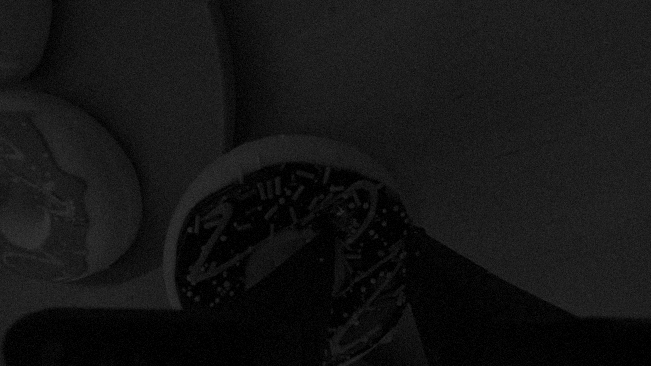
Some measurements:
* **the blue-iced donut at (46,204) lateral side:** left
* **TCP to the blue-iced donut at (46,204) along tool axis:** 1.4 cm
